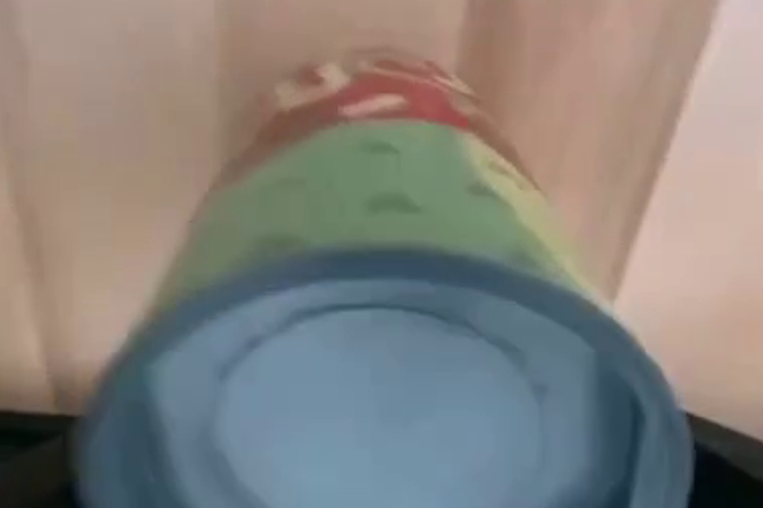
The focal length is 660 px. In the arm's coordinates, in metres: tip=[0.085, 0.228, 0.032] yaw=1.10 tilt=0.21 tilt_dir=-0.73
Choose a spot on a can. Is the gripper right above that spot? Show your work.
Can: at (385, 446)
Where the gripper would land: (398, 414)
Offset right in the picture ~ -0.003 m
Offset up in the picture ~ 0.017 m (measured in the arm's xy plane; from this camera angle, the point appears below the landing spot)
Picture right, in the arm's axes = (cos(yaw), sin(yaw)) = (cos(1.10), sin(1.10)) = (0.454, 0.891)
Picture up, in the arm's axes = (-sin(yaw), cos(yaw)) = (-0.891, 0.454)
Move = offset right * picture right + offset up * picture up = -0.003 * (0.454, 0.891) + 0.017 * (-0.891, 0.454) = (-0.017, 0.005) m
Goal = tip + move = (0.085, 0.228) + (-0.017, 0.005) = (0.068, 0.233) m
Length of the move = sqrt((-0.017)**2 + 0.005**2) = 0.018 m
Lined up (within 0.02 m)? 0.018 < 0.02, so yes
